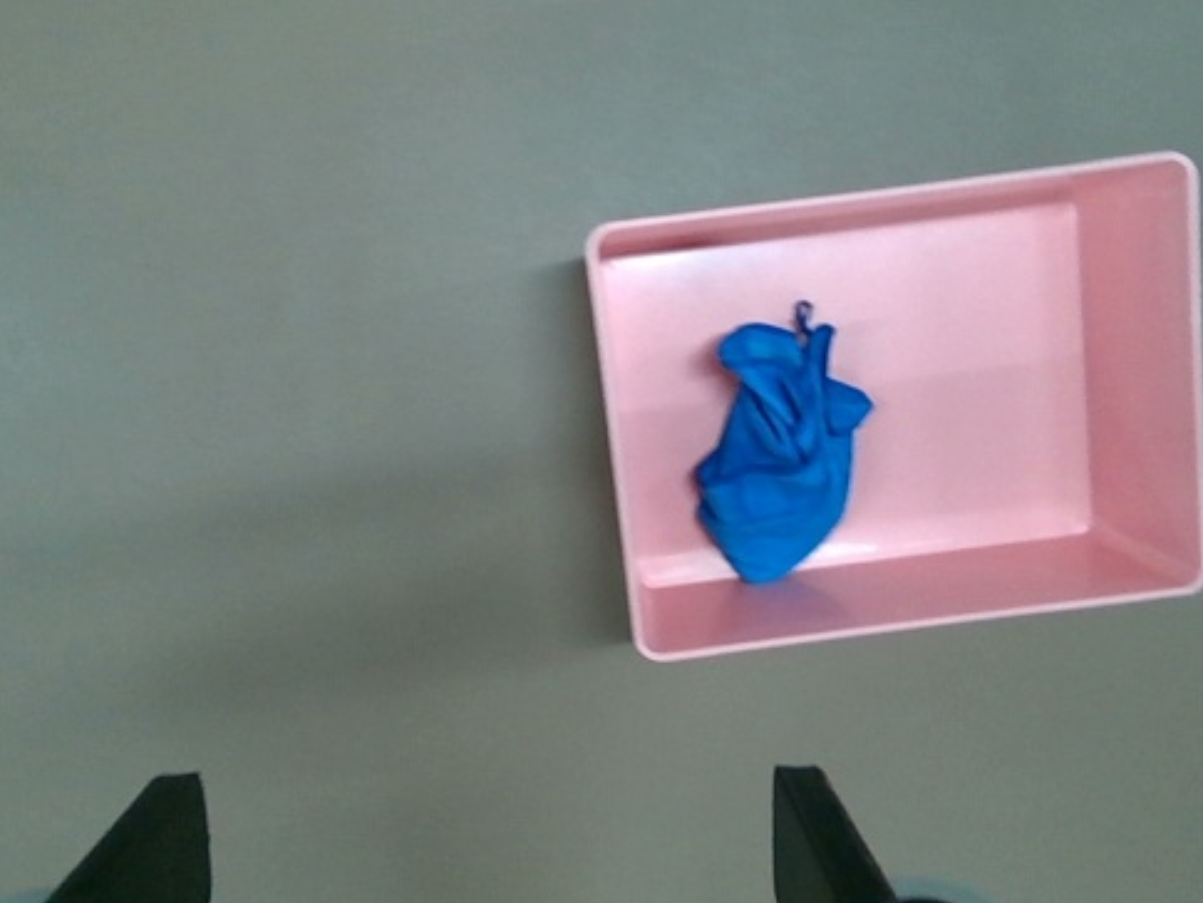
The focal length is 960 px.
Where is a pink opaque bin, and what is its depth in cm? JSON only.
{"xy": [1142, 373], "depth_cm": 55.9}
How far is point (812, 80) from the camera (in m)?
0.584
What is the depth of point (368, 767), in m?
0.651
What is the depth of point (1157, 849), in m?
0.661
